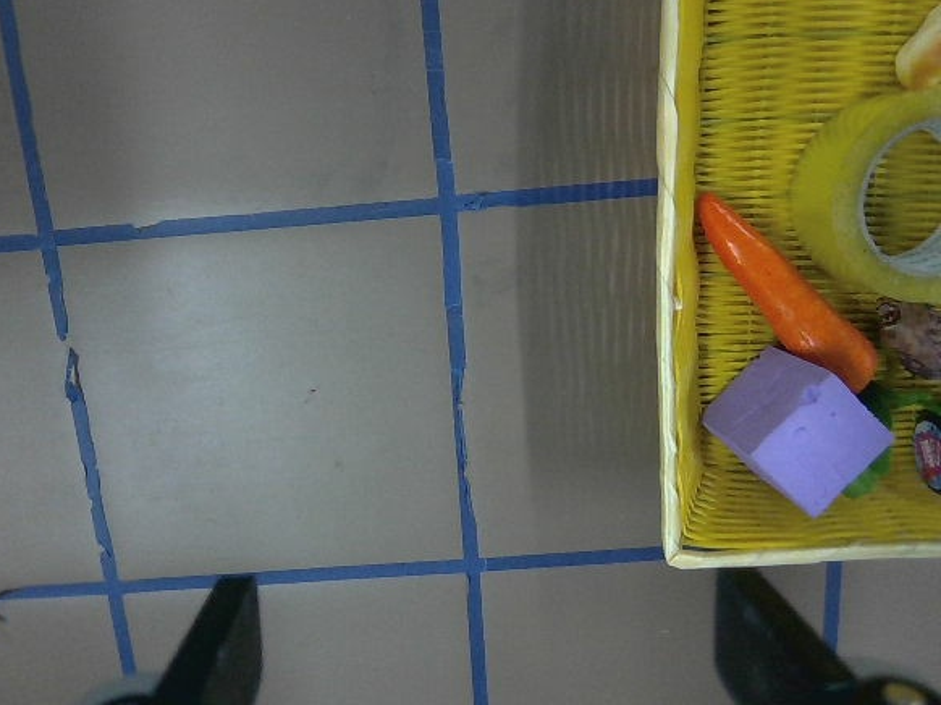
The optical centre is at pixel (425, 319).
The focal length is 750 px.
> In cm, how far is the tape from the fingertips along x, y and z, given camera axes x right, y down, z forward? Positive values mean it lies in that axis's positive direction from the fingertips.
(20.5, -14.1, 23.4)
